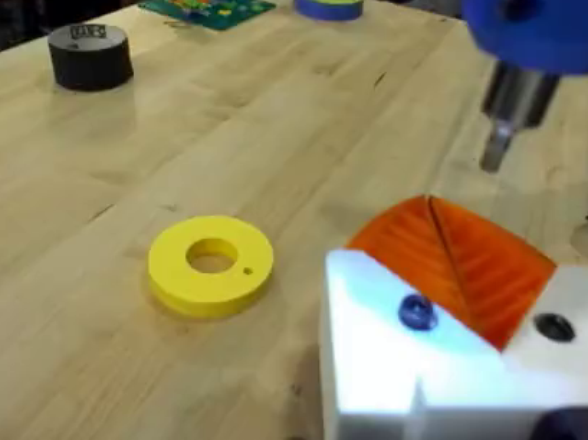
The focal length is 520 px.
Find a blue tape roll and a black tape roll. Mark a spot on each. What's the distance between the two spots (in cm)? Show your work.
Blue tape roll: pixel (314, 9), depth ≈ 84.5 cm
Black tape roll: pixel (91, 52), depth ≈ 55.7 cm
Gap in the image plane ≈ 28.3 cm
Depth gap = 84.5 − 55.7 = 28.8 cm
Distance = √(gap in the image plane² + depth gap²) = √(28.3² + 28.8²) = 40.4 cm
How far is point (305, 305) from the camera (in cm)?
36.3
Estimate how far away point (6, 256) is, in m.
0.371
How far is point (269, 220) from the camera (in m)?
0.432
